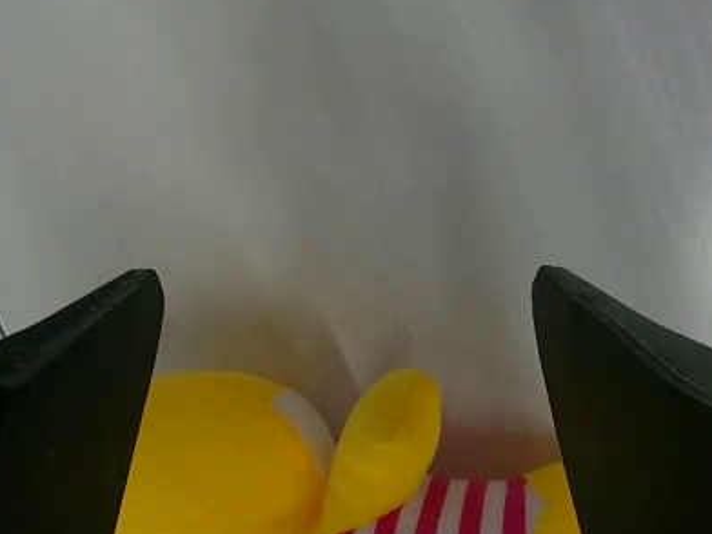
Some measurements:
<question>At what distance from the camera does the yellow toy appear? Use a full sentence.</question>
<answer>From the look of it, the yellow toy is 7.6 in from the camera.</answer>
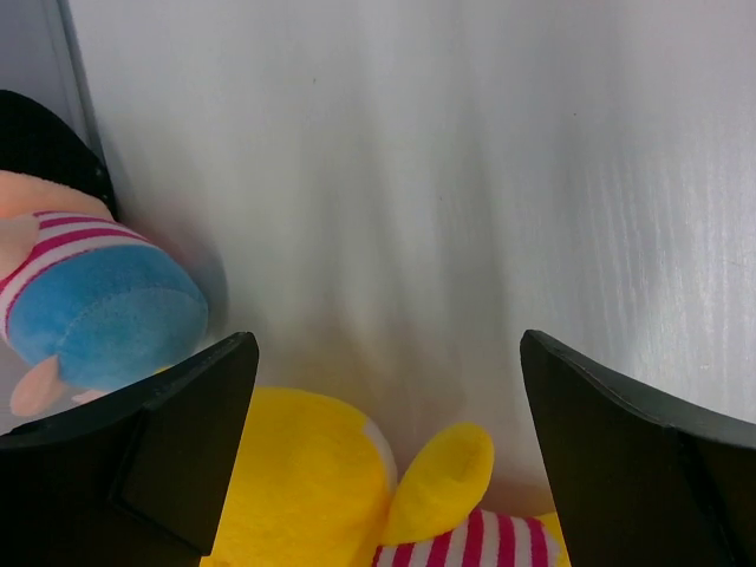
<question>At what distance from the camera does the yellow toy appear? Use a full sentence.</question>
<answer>From the look of it, the yellow toy is 6.2 in from the camera.</answer>
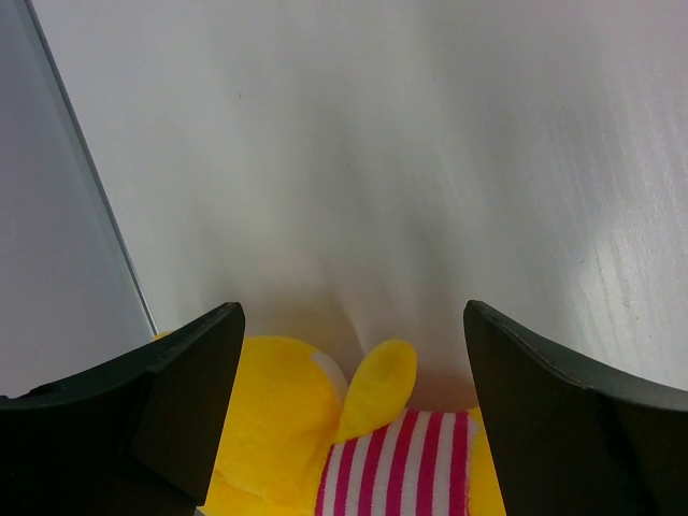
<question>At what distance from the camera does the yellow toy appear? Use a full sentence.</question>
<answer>From the look of it, the yellow toy is 7.2 in from the camera.</answer>
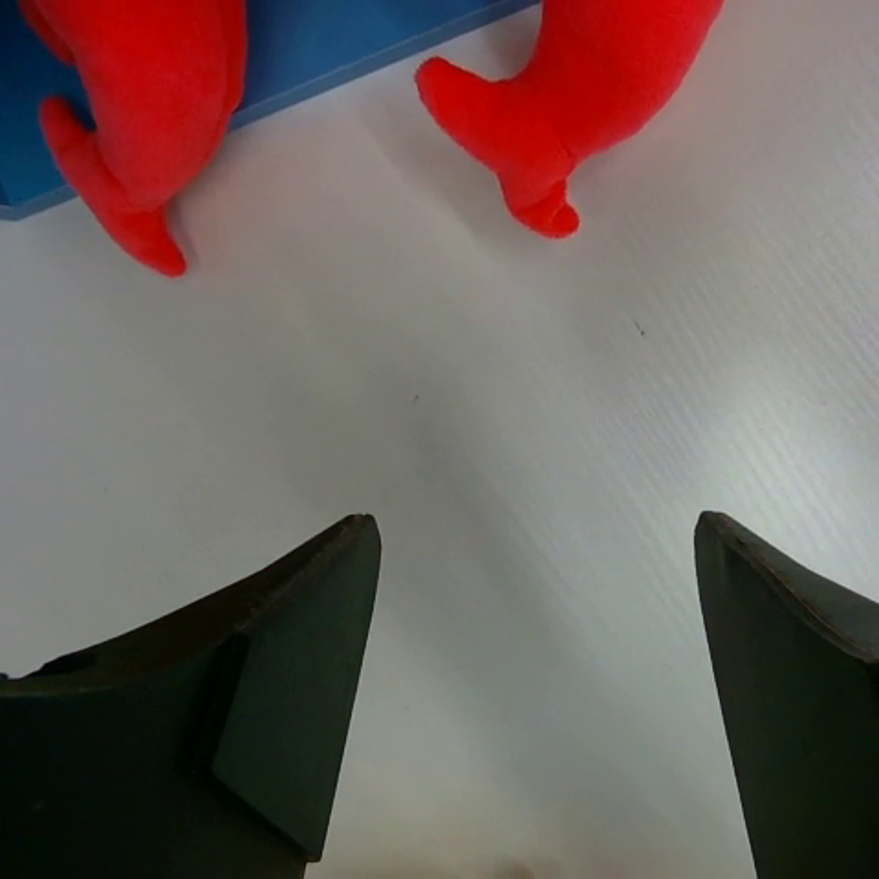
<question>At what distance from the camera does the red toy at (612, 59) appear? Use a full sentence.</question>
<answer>From the look of it, the red toy at (612, 59) is 7.3 in from the camera.</answer>
